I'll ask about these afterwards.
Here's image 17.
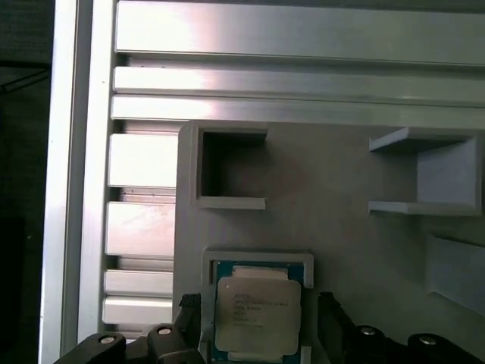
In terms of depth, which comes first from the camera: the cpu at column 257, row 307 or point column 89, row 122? The cpu at column 257, row 307.
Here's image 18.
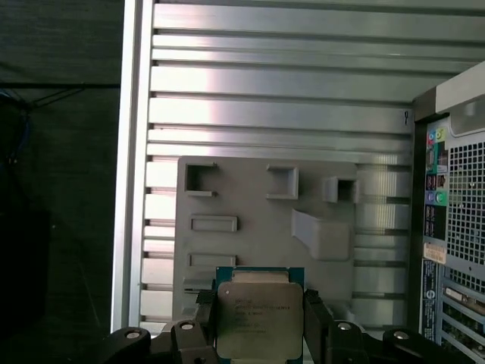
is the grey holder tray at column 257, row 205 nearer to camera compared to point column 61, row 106 Yes.
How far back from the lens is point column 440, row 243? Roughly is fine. 0.32 metres.
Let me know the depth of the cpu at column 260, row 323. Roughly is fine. 0.15 metres.
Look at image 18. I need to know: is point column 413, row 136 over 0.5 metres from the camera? No.
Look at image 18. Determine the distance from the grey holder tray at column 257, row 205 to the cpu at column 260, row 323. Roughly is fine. 0.22 metres.
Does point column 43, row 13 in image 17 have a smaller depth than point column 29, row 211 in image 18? Yes.
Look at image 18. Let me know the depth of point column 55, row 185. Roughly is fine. 1.22 metres.
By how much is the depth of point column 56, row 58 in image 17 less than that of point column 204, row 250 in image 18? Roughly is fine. 0.19 metres.
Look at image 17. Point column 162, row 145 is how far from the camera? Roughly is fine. 0.18 metres.
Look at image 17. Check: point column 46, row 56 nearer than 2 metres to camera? Yes.
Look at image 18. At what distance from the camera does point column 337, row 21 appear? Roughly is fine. 0.37 metres.
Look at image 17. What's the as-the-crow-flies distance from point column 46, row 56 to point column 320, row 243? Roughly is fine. 1.24 metres.
